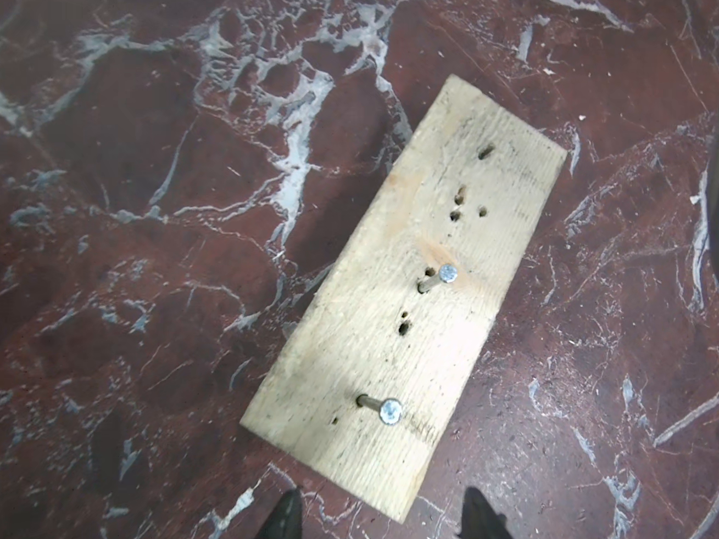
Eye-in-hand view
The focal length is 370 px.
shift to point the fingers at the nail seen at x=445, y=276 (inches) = right by 1.1; up by 0.8
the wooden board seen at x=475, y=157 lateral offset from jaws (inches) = right by 2.0
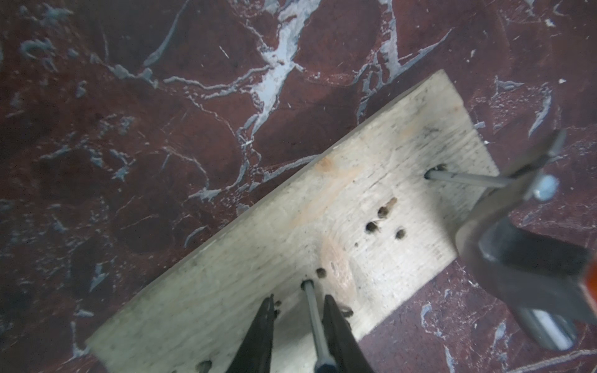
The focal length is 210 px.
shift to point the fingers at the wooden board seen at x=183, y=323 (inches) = left by 2.0; down by 0.2
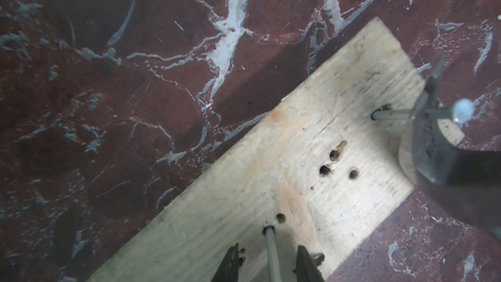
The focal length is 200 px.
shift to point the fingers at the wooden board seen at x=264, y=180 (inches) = left by 0.1; up by 1.1
